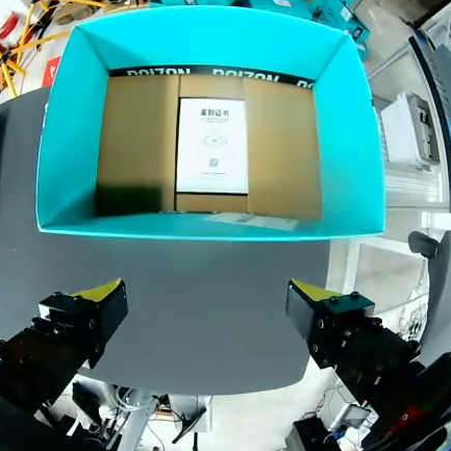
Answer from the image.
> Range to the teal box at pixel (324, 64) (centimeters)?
About 27.2 cm.
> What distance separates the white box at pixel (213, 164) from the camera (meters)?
About 0.346 m from the camera.
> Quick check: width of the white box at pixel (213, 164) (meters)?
The white box at pixel (213, 164): about 0.110 m.
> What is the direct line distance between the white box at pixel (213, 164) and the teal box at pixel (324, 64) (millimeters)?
Estimated: 264 mm.
